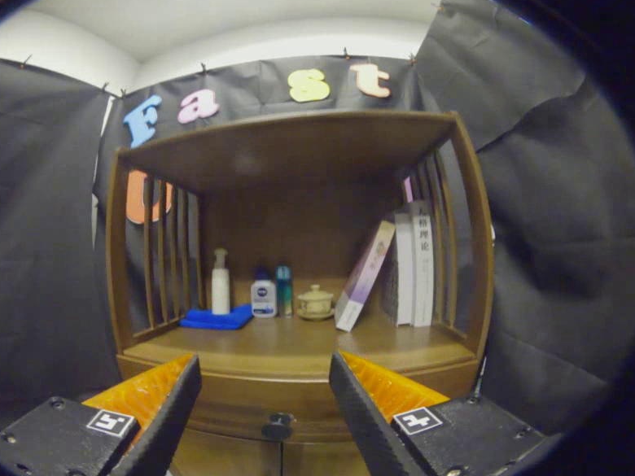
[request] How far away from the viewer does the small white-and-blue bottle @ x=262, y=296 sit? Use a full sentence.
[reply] From the viewpoint of this photo, the small white-and-blue bottle @ x=262, y=296 is 59.1 centimeters away.
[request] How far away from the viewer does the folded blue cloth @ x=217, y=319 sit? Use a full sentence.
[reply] From the viewpoint of this photo, the folded blue cloth @ x=217, y=319 is 49.5 centimeters away.
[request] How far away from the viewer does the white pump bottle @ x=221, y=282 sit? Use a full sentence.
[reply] From the viewpoint of this photo, the white pump bottle @ x=221, y=282 is 59.4 centimeters away.
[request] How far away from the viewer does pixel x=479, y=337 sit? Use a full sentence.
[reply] From the viewpoint of this photo, pixel x=479, y=337 is 27.1 centimeters away.
